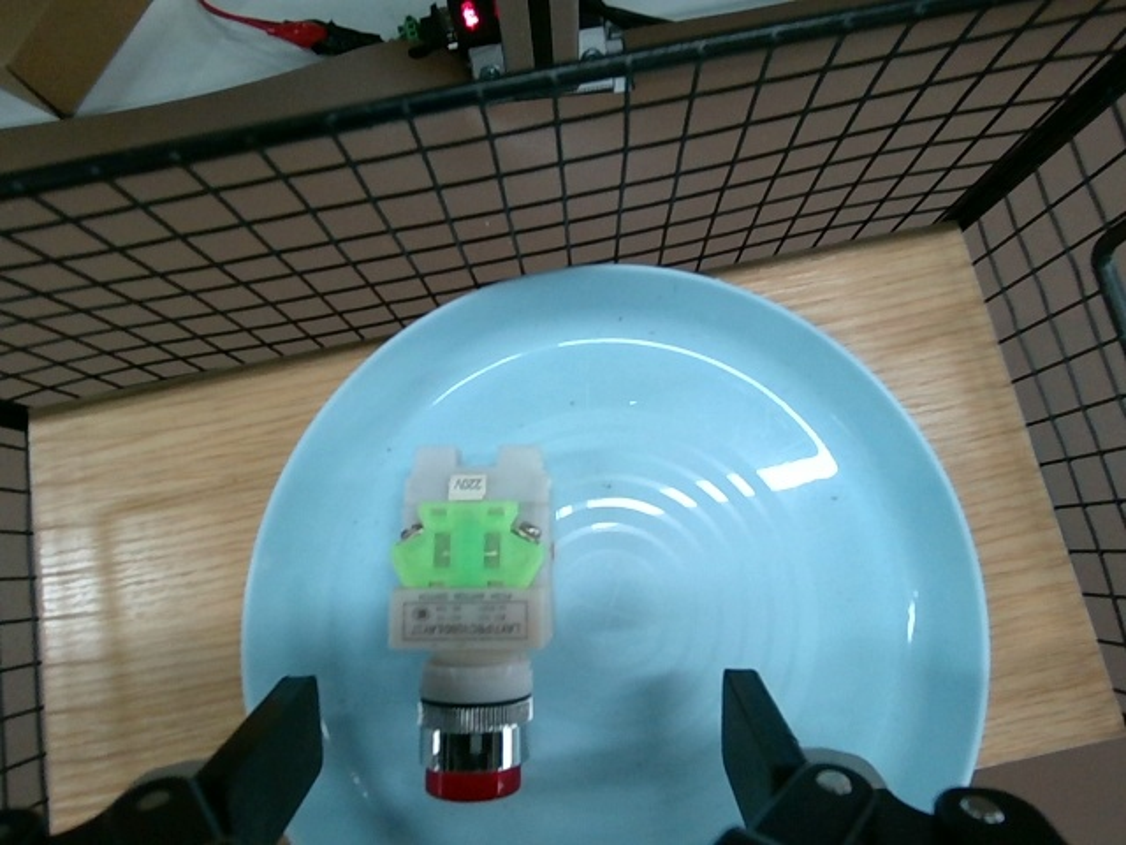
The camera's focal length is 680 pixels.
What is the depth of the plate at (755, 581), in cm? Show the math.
Physical span ~ 18.4 cm
Edge pixels: (254, 555), (975, 555)
Span in the image = 975 - 254 = 721 px
Distance = focal length * physical span / span in the image = 680 * 18.4 / 721 = 17.4 cm
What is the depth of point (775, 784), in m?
0.114
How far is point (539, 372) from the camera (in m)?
0.198
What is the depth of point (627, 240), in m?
0.202
